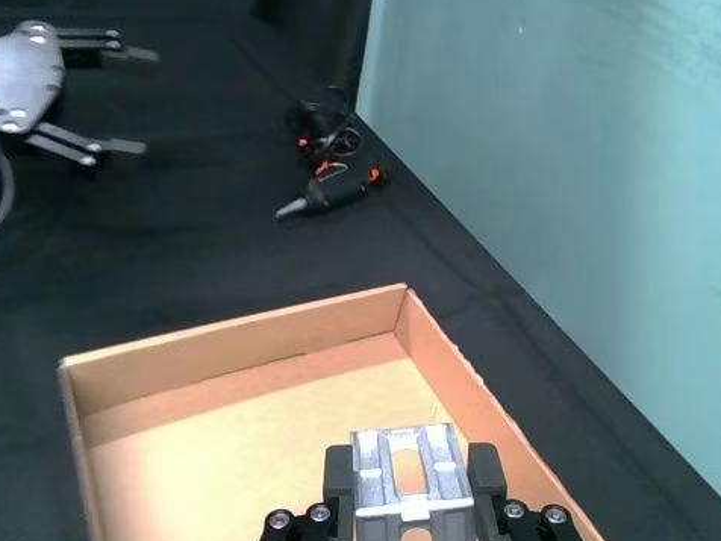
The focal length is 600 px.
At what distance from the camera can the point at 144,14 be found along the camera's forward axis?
745 mm

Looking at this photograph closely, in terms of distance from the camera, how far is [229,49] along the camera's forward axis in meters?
0.710

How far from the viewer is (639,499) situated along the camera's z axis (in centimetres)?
34.3

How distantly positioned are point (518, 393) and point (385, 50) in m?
0.851

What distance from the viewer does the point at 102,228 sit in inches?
16.85

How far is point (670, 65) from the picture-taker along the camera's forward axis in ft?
2.003

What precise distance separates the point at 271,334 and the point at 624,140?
515 millimetres

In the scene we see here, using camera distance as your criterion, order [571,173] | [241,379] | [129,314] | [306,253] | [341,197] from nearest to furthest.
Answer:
[241,379]
[129,314]
[306,253]
[341,197]
[571,173]

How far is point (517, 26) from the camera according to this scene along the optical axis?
0.790 metres

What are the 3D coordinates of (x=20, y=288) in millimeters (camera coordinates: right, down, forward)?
(-212, 11, 371)

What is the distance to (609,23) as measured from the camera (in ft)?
2.176

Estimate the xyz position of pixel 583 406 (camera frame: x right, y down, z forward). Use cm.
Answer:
(14.6, 8.9, 38.8)

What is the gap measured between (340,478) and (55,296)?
295 mm

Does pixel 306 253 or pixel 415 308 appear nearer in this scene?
pixel 415 308

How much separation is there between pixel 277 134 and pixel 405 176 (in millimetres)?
131

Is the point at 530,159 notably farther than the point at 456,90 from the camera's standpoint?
No

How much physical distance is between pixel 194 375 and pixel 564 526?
0.247 m

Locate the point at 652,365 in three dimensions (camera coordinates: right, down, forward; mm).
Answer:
(343, 112, 696)

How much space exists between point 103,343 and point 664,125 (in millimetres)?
584

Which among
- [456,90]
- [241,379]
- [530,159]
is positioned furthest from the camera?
[456,90]

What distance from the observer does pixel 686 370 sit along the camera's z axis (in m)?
0.657

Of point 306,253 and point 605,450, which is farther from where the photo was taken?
point 306,253

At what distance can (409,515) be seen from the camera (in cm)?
14.3
